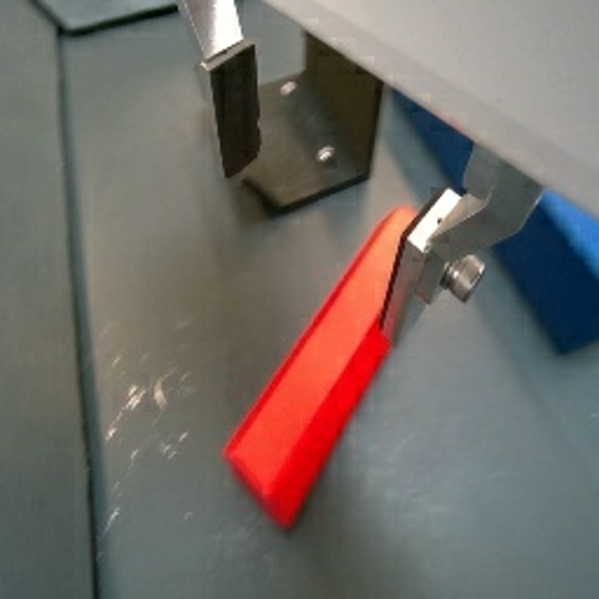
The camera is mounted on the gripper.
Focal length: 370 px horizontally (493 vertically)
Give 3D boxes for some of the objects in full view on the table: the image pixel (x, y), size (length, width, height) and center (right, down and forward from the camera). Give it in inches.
- red block: [279, 450], [5.9, 1.4, 1.4], [1.0, 0.9, 8.0] in

